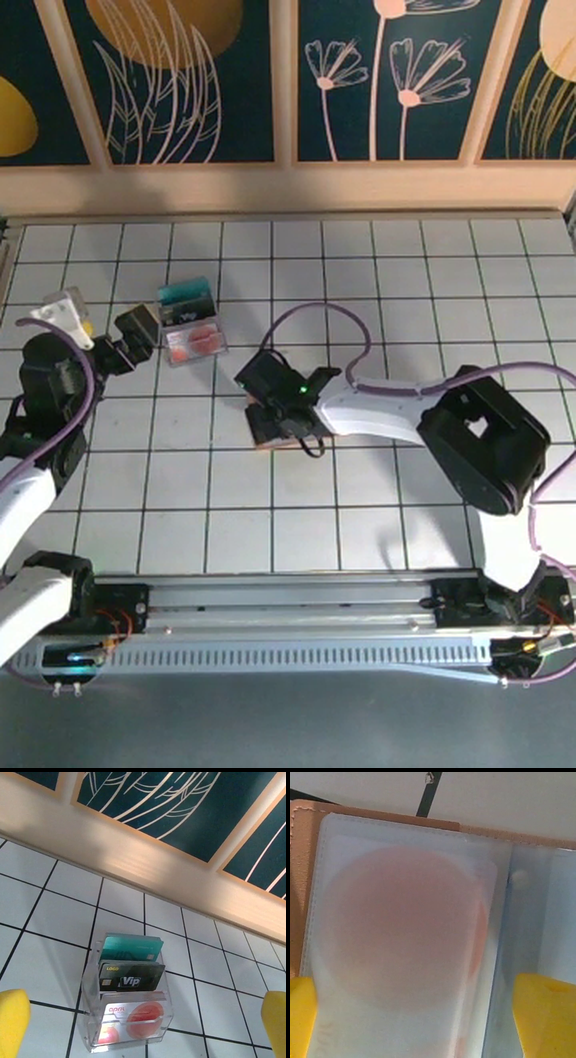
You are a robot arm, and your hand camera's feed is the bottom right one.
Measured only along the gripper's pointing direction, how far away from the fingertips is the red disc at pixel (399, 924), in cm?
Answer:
1.1 cm
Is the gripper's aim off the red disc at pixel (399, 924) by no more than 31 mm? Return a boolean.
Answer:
true
